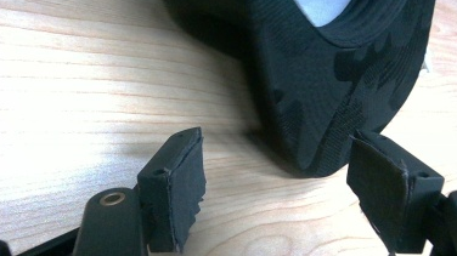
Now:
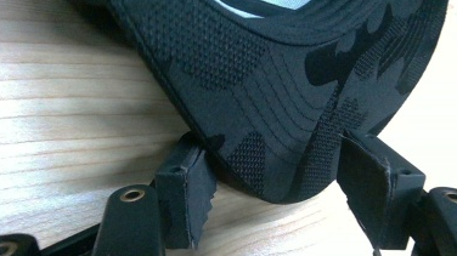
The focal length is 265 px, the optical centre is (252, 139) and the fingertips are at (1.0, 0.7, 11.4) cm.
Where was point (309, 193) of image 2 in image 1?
[323, 172]
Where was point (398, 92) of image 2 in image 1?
[389, 107]
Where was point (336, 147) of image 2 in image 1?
[344, 139]
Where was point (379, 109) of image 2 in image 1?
[376, 118]
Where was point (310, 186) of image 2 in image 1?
[325, 165]
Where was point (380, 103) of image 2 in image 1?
[377, 112]
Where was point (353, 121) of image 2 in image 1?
[357, 121]
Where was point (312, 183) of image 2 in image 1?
[326, 164]
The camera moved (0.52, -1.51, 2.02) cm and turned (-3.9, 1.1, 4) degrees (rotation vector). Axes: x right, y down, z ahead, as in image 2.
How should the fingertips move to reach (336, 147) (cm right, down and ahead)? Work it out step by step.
Same point in image 1: (344, 139)
Lens distortion: small
Without the rotation = (344, 139) rotated by (3.9, -1.1, -4) degrees = (338, 115)
Shift in y = 115 − 147 = -32 px
Pixels from centre = 115 − 139 = -24 px
Depth = (focal length × move down − pixels from centre × move ahead) ÷ shift = (265 × (-1.51) − (-24) × 2.02) ÷ (-32) = (-400.15 − (-48.48)) ÷ (-32) = -351.67 ÷ (-32) = 11.0 cm
Right of the camera = (x − centre x) × depth ÷ focal length = (336 − 252) × 11.0 ÷ 265 = 3.5 cm
Down from the camera = (y − centre y) × depth ÷ focal length = (147 − 139) × 11.0 ÷ 265 = 0.3 cm
From the fingertips = (right, down, depth) − fingertips = (3.5, 0.3, 11.0) − (1.0, 0.7, 11.4) = (2.5, -0.4, -0.4) cm
Is that point where the fingertips would close? maybe
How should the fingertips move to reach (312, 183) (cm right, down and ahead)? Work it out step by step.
Same point in image 1: (326, 164)
Lens distortion: small
Without the rotation = (326, 164) rotated by (3.9, -1.1, -4) degrees = (321, 141)
Shift in y = 141 − 183 = -42 px
Pixels from centre = 141 − 139 = 2 px
Depth = (focal length × move down − pixels from centre × move ahead) ÷ shift = (265 × (-1.51) − 2 × 2.02) ÷ (-42) = (-400.15 − 4.04) ÷ (-42) = -404.19 ÷ (-42) = 9.6 cm
Right of the camera = (x − centre x) × depth ÷ focal length = (312 − 252) × 9.6 ÷ 265 = 2.2 cm
Down from the camera = (y − centre y) × depth ÷ focal length = (183 − 139) × 9.6 ÷ 265 = 1.6 cm
From the fingertips = (right, down, depth) − fingertips = (2.2, 1.6, 9.6) − (1.0, 0.7, 11.4) = (1.2, 0.9, -1.8) cm
Is that point where the fingertips would close? yes
